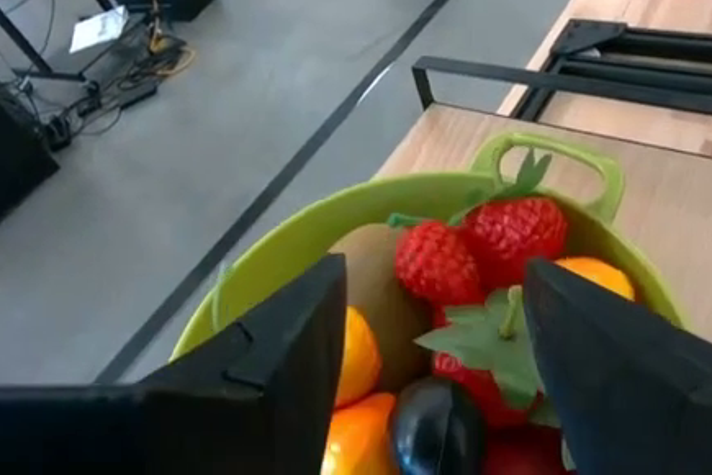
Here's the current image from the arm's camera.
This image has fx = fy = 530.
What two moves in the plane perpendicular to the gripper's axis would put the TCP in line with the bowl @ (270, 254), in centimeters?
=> 5.2cm left and 3.3cm down
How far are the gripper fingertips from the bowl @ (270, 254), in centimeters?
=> 9.6cm
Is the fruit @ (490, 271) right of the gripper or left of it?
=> Right
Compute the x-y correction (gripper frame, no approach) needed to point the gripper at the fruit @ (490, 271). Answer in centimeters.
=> 1.9cm right and 2.0cm down
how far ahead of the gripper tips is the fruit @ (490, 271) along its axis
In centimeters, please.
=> 3.9cm
